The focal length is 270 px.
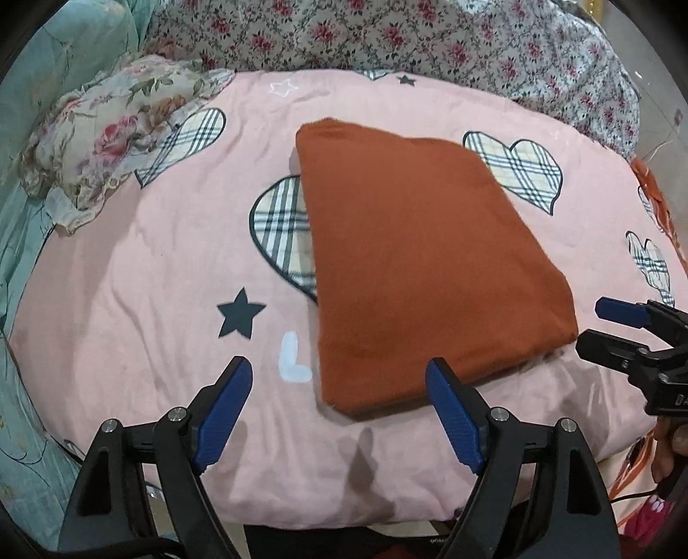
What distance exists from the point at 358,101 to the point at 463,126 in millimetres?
187

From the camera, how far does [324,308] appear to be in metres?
0.18

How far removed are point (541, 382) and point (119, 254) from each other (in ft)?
1.54

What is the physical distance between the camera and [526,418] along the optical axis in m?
0.17

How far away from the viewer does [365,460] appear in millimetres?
161

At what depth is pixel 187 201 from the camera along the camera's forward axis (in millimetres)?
273

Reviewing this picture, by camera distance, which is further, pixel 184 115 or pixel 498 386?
pixel 184 115

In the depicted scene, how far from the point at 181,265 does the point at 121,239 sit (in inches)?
4.86

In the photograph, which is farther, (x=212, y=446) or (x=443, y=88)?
(x=443, y=88)

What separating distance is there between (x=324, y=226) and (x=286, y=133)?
22.8 centimetres

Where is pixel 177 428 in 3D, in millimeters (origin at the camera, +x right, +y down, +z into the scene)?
(-49, 43, 62)

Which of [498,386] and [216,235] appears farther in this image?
[216,235]

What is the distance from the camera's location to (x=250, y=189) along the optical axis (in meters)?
0.28

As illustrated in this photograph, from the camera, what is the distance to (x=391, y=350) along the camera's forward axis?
16.7 centimetres

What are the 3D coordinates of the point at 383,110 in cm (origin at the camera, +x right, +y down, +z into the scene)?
(7.4, -29.4, 36.1)

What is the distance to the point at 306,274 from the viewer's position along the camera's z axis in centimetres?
23.0

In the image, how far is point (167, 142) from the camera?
34.1 cm

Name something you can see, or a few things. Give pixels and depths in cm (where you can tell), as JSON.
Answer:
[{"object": "pink sheet", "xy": [150, 267], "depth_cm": 22.9}, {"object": "flowered quilt", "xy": [430, 38]}, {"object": "rust-orange garment", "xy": [425, 267], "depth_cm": 19.1}, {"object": "floral pillow", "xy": [107, 128]}]
